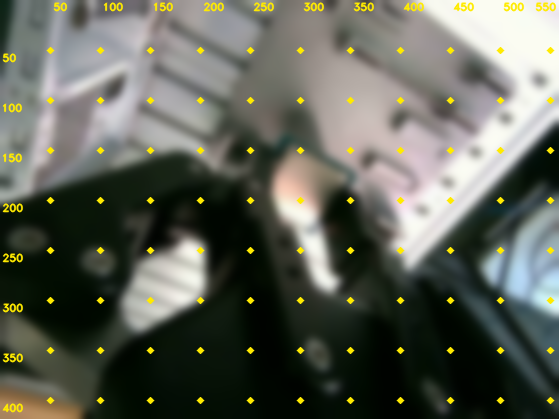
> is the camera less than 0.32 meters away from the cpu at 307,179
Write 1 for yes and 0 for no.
1
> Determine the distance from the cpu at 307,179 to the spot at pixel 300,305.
around 0.089 meters
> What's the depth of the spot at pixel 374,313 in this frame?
around 0.089 meters
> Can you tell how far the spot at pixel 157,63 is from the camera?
around 0.302 meters
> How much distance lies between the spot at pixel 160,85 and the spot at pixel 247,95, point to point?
around 0.080 meters
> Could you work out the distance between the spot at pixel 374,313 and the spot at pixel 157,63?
around 0.294 meters
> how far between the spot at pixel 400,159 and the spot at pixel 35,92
around 0.297 meters
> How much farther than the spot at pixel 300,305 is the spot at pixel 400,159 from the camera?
around 0.269 meters
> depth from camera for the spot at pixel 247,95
around 0.311 meters
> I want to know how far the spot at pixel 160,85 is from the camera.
around 0.312 meters
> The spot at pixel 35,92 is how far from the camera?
around 0.147 meters
